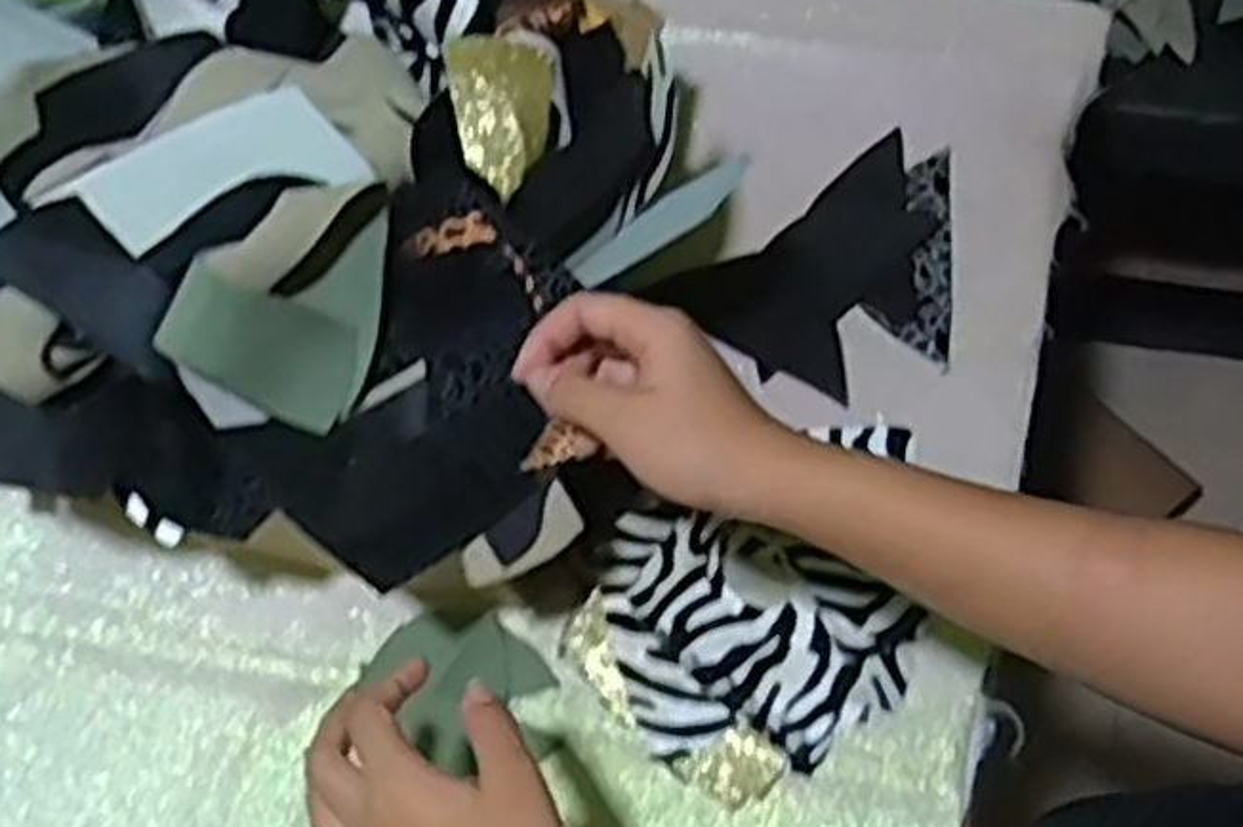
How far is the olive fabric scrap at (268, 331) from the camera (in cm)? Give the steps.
Opposite edges: (154, 334), (378, 334)
Real span ~ 10.1 cm
Apparent span = 378 - 154 = 224 px
Focal length ~ 1220 px
Distance = focal length * real span / apparent span = 1220 * 10.1 / 224 = 55.0 cm
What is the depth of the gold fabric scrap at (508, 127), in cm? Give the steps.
Opposite edges: (483, 35), (506, 203)
Real span ~ 8.5 cm
Apparent span = sqrt((506 - 483)**2 + (203 - 35)**2) = 170 px
Distance = focal length * real span / apparent span = 1220 * 8.5 / 170 = 61.0 cm
